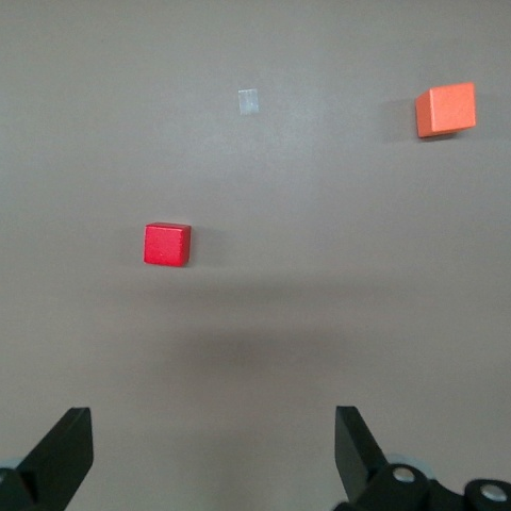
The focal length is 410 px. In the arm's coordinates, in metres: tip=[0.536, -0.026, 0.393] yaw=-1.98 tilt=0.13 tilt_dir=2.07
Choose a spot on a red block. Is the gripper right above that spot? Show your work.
Red block: at (167, 240)
Where the gripper would land: (255, 251)
Offset right in the picture ≈ -0.105 m
Offset up in the picture ≈ 0.023 m
Picture right, in the arm's axes = (cos(yaw), sin(yaw)) = (cos(-1.98), sin(-1.98)) = (-0.398, -0.917)
Picture up, in the arm's axes = (-sin(yaw), cos(yaw)) = (0.917, -0.398)
Move = offset right · picture right + offset up · picture up = -0.105 · (-0.398, -0.917) + 0.023 · (0.917, -0.398) = (0.063, 0.087) m
Target = tip + move = (0.536, -0.026) + (0.063, 0.087) = (0.599, 0.061) m
Length of the move = √(0.063² + 0.087²) = 0.107 m
Lined up (within 0.02 m)? 0.107 ≥ 0.02, so no
